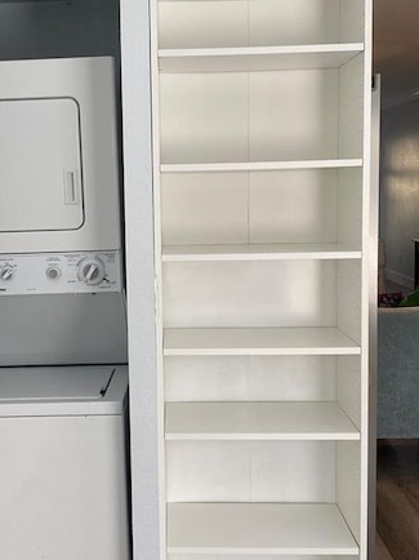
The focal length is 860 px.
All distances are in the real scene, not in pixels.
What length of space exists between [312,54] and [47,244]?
0.93m

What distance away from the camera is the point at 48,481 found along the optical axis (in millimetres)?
2420

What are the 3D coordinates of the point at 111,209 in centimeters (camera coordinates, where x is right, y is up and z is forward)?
(-28, 20, 250)

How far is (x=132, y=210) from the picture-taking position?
225 centimetres

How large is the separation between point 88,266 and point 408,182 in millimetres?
9143

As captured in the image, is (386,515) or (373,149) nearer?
(373,149)

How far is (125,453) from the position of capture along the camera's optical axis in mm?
2487

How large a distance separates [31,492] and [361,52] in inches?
60.2

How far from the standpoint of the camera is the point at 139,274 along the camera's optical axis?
2.27 meters

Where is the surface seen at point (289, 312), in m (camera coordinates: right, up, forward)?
(0.26, -0.11, 2.83)

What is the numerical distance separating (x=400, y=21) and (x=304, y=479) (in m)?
3.70

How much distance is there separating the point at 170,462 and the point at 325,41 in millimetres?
1433

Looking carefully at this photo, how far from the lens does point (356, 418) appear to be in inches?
99.7

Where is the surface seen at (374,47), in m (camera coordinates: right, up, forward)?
(1.23, 1.74, 6.61)

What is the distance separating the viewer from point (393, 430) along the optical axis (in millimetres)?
3948

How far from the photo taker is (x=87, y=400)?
242 cm

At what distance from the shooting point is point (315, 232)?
9.21 feet

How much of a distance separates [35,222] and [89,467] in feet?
2.37

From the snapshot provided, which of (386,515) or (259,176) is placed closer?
(259,176)

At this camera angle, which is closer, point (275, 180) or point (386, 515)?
point (275, 180)

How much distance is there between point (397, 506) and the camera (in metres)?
3.73
